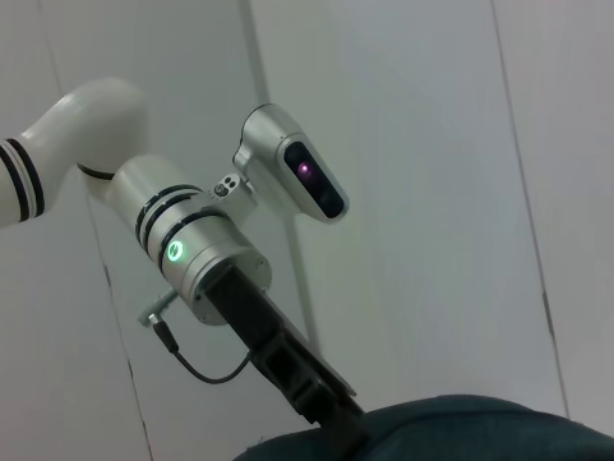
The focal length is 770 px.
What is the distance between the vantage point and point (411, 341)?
101.1 cm

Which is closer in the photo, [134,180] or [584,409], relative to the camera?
[134,180]

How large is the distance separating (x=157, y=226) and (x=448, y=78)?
0.428 meters

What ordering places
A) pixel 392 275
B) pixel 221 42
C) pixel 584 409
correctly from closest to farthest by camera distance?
pixel 584 409, pixel 392 275, pixel 221 42

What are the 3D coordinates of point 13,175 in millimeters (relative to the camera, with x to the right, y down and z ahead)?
(-191, -36, 500)

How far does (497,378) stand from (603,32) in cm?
38.8

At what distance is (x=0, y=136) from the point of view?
1.335m

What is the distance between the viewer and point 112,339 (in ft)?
4.597

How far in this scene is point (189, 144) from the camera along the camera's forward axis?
1397mm

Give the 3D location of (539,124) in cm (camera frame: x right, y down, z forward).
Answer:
(20.3, -9.2, 69.2)

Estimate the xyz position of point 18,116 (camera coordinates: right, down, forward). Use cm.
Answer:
(-50.1, -19.7, 134.0)

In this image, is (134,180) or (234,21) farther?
(234,21)

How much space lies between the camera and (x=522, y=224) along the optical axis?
2.432 ft

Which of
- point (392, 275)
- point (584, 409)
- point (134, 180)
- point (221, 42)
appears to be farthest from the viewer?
point (221, 42)

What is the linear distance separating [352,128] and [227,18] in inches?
18.42

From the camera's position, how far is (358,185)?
42.15 inches

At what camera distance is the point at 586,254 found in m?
0.667

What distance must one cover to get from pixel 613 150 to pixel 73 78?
100.3 cm

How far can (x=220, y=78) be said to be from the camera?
140.1cm

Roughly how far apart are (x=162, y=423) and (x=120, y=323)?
0.209m

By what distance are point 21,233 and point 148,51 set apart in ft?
1.287

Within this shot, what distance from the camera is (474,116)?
2.576 ft
